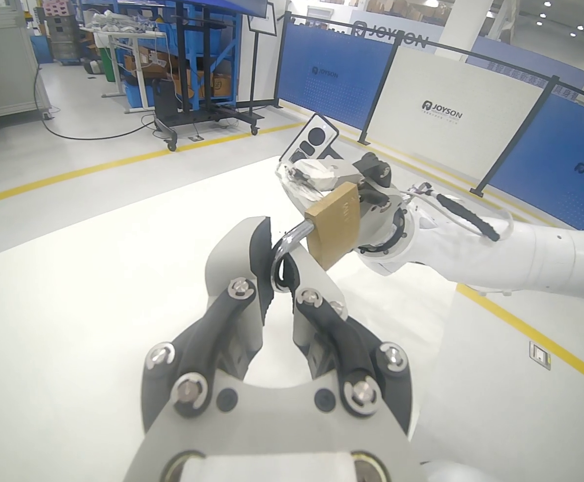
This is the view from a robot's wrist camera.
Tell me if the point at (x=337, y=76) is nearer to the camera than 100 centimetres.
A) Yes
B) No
B
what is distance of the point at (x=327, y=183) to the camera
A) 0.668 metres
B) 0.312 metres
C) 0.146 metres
C
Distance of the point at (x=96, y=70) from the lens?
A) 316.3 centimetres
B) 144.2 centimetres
A
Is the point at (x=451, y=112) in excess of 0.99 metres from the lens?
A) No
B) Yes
B
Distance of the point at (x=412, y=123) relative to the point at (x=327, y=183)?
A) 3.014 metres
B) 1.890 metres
A
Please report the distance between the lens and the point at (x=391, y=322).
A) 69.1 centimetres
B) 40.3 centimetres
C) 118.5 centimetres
B
